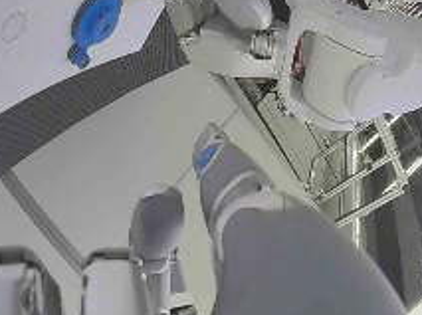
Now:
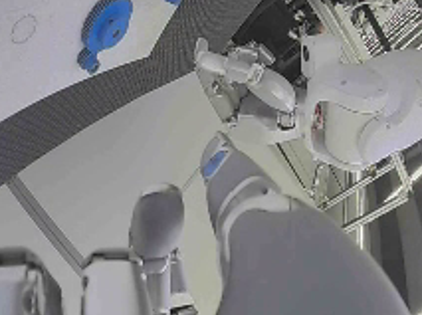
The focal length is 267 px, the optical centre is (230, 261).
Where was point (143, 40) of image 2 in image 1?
[134, 34]
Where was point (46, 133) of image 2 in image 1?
[38, 128]
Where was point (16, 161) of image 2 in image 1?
[9, 156]
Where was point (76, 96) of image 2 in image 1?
[67, 90]
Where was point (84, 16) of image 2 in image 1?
[73, 13]
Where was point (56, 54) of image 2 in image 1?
[46, 50]
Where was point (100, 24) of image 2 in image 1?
[89, 20]
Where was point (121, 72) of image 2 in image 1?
[113, 66]
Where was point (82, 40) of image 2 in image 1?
[72, 36]
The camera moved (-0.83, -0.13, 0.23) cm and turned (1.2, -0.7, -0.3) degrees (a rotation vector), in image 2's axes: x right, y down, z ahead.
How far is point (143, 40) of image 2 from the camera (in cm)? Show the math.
In image 1: (134, 34)
Lens distortion: too large to triangulate
Depth by eye ≈ 33.8 cm
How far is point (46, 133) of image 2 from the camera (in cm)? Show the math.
In image 1: (38, 128)
Lens distortion: too large to triangulate
Depth by eye ≈ 30.7 cm
